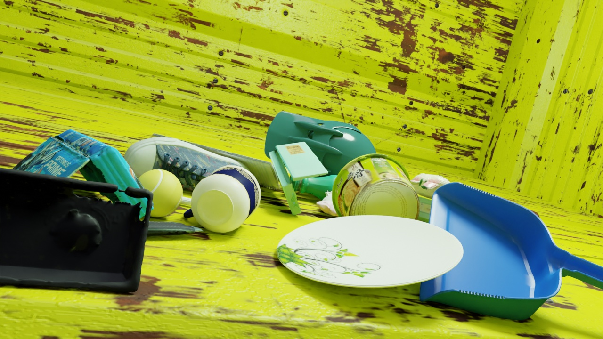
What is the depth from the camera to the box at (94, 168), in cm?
55.1
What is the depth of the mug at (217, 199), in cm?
60.3
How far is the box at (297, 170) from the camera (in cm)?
84.9
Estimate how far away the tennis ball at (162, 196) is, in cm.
59.1
